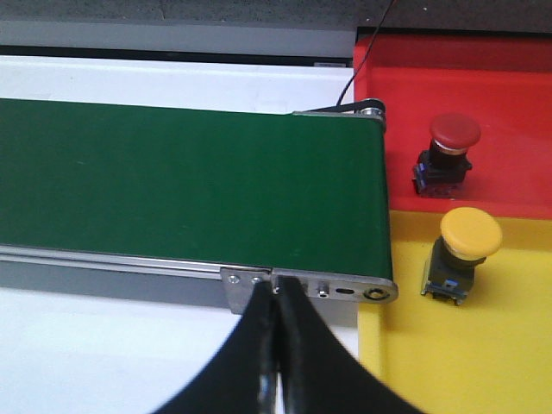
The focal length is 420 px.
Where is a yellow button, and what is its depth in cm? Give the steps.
Location: (472, 235)
Endpoints: (442, 233), (501, 233)
Apparent size = 501 - 442 = 59 px
Actual size: about 3.6 cm
Distance = focal length * actual size / apparent size = 420 * 3.6 / 59 = 25.6 cm
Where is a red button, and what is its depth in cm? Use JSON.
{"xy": [454, 131], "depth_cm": 33.3}
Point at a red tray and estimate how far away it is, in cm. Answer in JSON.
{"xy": [493, 79], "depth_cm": 49.0}
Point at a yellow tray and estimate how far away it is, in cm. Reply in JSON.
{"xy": [474, 357], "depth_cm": 30.2}
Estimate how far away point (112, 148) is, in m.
0.347
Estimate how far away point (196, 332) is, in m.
0.324
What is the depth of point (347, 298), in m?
0.283
